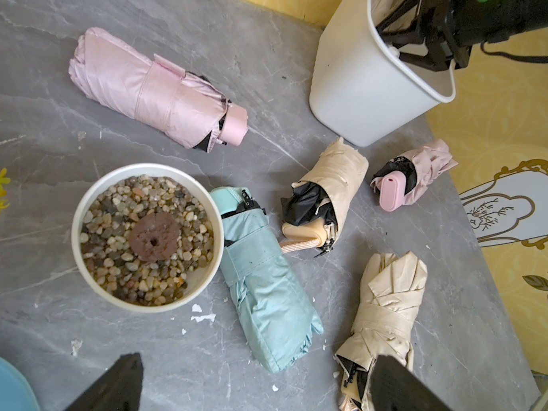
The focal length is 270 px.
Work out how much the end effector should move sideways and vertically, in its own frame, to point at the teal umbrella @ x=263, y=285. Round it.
1 centimetre right, 7 centimetres down.
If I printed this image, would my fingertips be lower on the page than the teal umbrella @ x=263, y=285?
Yes.
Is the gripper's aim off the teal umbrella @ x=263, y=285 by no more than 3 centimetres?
No.
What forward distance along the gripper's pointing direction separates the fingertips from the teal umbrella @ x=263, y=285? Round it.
13 centimetres.
